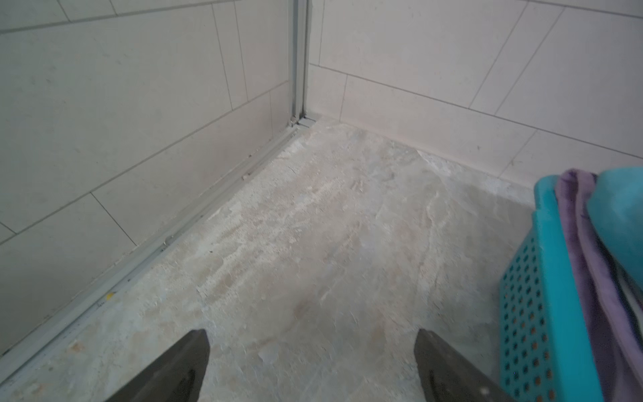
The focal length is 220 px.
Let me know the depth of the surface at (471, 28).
Its depth is about 32.4 centimetres.

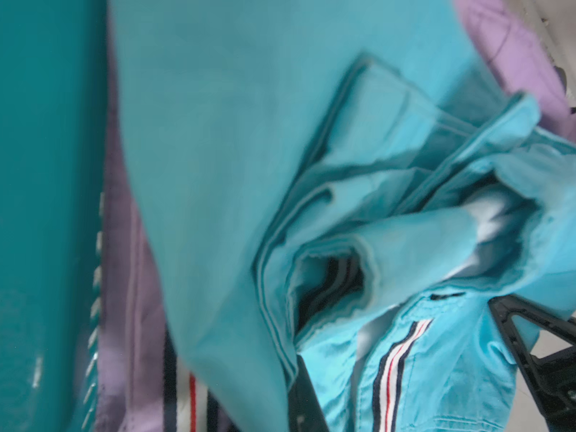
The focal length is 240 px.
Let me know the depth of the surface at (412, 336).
Its depth is about 13.6 centimetres.

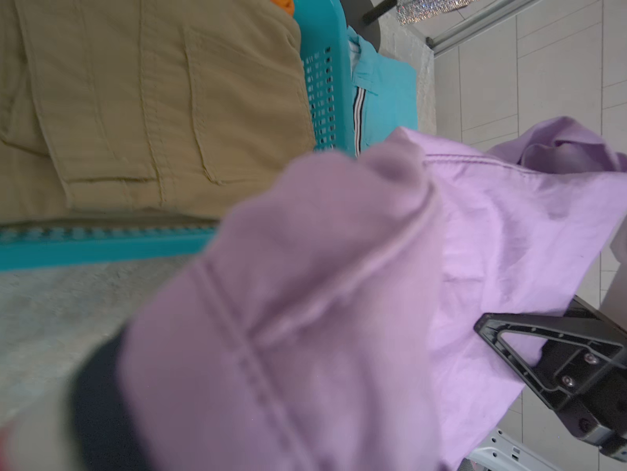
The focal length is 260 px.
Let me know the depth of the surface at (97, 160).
Its depth is about 18.3 centimetres.

